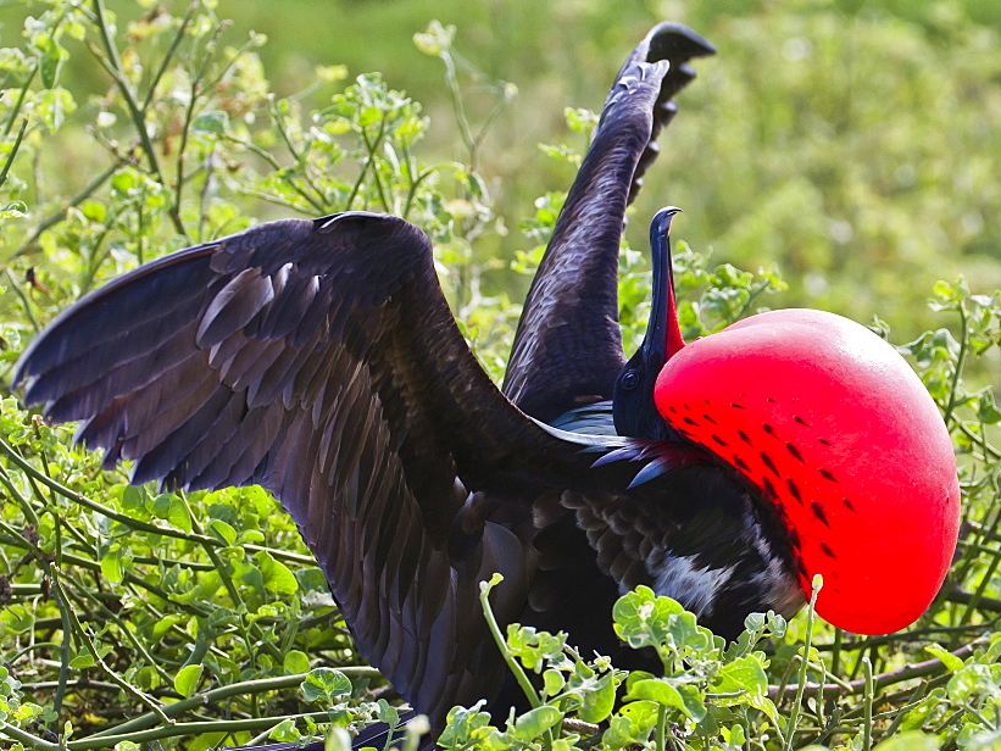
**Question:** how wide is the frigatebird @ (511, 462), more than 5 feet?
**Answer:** no

